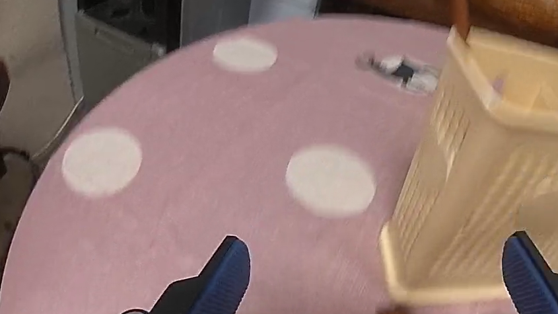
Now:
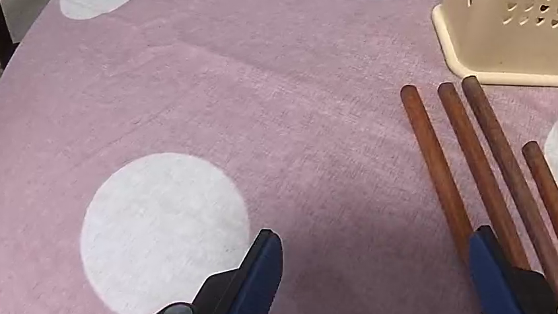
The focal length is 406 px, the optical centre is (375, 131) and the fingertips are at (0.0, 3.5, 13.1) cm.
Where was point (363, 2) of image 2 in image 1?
[324, 223]
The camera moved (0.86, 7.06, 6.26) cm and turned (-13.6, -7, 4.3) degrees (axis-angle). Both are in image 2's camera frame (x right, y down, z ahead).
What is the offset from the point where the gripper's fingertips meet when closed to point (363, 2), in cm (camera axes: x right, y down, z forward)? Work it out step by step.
Match in image 1: (324, 223)
Lens distortion: small
Without the rotation = (324, 223) rotated by (13.6, 7, -4.3) degrees = (378, 126)
Disparity in y = 126 - 2 = 124 px
Pixels from centre = 126 - 131 = -5 px
Depth = (focal length * move down - pixels from centre * move ahead) / disparity = (406 * 7.06 - (-5) * 6.26) / 124 = (2866.36 - (-31.3)) / 124 = 2897.66 / 124 = 23.4 cm
Right of the camera: about -0.7 cm
Down from the camera: about -7.7 cm
From the fingertips = (right, down, depth) - fingertips = (-0.7, -7.7, 23.4) - (0.0, 3.5, 13.1) = (-0.7, -11.2, 10.3) cm
If I closed now, would that point be between the fingertips? no
